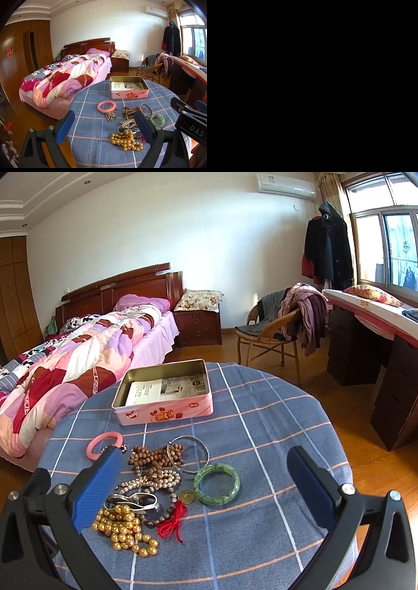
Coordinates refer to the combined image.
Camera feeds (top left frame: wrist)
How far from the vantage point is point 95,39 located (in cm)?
219.1

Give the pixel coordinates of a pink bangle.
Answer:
(106,105)

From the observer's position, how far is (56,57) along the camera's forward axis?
2643 millimetres

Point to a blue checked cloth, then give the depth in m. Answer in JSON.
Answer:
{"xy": [93, 126], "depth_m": 0.252}

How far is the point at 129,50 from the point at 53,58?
320.7 centimetres

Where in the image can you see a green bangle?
(157, 120)

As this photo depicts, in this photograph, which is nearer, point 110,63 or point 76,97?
point 76,97

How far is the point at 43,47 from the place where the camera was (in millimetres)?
2221

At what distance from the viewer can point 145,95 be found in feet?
1.183

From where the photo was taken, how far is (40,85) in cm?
76.6

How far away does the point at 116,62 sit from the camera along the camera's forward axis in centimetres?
220.1

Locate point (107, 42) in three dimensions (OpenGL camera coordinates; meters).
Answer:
(0.108, 1.434, -2.123)

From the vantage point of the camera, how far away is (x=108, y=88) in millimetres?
459

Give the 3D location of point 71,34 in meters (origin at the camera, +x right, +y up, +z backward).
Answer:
(-1.219, 2.050, -2.280)

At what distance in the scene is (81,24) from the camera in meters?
2.034

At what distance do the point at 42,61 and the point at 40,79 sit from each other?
2.260 meters

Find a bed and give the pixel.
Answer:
[67, 77]

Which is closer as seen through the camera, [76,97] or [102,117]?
[102,117]

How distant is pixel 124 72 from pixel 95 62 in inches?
52.54

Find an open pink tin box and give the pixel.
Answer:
[128,89]

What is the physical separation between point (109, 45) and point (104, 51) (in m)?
0.316

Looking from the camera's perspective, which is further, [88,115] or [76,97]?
[76,97]
